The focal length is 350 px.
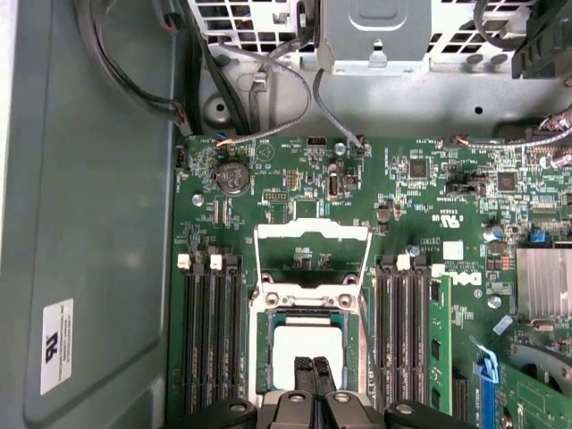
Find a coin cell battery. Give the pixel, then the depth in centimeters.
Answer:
(234,175), 23.2 centimeters

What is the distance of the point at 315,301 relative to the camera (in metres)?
0.223

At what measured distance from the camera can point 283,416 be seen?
3.66 inches

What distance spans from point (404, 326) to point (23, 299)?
19.9 cm

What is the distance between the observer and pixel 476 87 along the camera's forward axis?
25.1cm

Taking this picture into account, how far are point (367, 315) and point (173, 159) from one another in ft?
0.537

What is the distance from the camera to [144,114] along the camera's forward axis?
7.70 inches

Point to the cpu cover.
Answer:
(313, 231)

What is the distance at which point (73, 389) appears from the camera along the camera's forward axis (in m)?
0.136

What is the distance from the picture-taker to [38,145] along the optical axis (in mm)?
116

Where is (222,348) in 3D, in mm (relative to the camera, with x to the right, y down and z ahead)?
(-41, 83, 226)

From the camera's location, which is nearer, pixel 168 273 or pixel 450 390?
pixel 450 390

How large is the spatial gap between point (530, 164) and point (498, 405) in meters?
0.153

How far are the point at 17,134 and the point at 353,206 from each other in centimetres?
18.0

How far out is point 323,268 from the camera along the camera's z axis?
0.759ft

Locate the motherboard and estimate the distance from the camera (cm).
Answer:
(420, 206), 23.2 cm

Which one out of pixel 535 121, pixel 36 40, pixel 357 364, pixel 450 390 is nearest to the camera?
pixel 36 40

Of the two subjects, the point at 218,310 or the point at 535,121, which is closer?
the point at 218,310

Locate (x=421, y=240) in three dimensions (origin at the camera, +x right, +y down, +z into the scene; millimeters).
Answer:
(88, 14, 231)

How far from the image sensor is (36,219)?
11.5 cm
